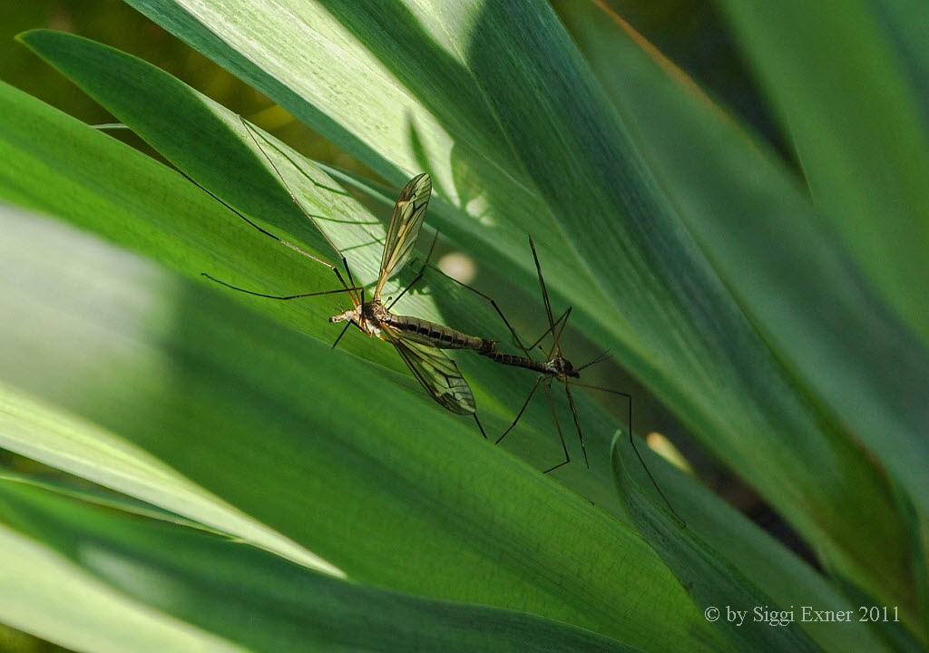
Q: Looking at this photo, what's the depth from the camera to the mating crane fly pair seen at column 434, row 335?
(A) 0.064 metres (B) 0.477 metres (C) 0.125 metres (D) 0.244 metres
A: C
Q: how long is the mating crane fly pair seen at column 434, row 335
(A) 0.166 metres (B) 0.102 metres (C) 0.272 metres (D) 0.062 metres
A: D
